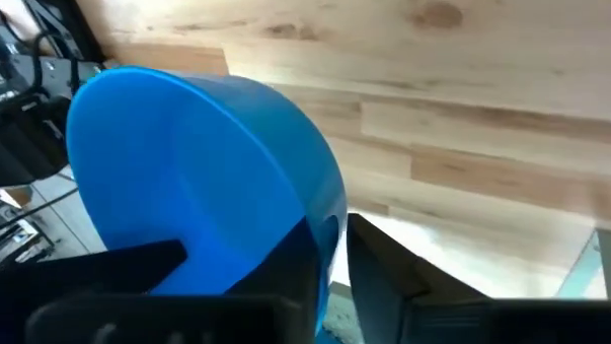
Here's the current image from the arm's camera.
What depth would a depth sensor at the camera report for point (479,148)?
[A] 91 cm
[B] 51 cm
[C] 28 cm
[D] 165 cm
Answer:
[C] 28 cm
is point (42,262) more distant from the lens than point (386,131)
[A] Yes
[B] No
Answer:
[B] No
Can you tell how far point (593,165) is from the camera?
[A] 14 cm
[B] 25 cm
Answer:
[B] 25 cm
distance from camera to point (577,154)?
[A] 13 cm
[B] 25 cm
Answer:
[B] 25 cm
From the camera, how far is point (439,57)?
[A] 14 cm
[B] 25 cm
Answer:
[B] 25 cm
In this picture, how far from the camera is point (600,162)?
[A] 48 cm
[B] 24 cm
[C] 95 cm
Answer:
[B] 24 cm
I need the actual distance from point (42,262) to point (479,148), not the on-screen one.
[A] 30 cm
[B] 17 cm
Answer:
[A] 30 cm
dist point (439,57) to point (600,162)?
[A] 9 cm
[B] 14 cm
[C] 6 cm
Answer:
[B] 14 cm
